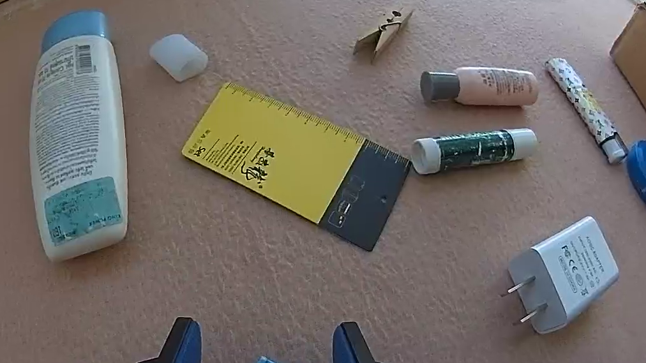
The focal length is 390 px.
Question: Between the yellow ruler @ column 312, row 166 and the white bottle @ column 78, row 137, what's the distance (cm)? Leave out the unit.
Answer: 10.1

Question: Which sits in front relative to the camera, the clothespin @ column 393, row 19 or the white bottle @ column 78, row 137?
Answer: white bottle

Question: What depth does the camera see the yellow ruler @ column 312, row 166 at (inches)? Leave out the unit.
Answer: 6.6

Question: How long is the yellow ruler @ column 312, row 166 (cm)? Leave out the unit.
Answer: 9.6

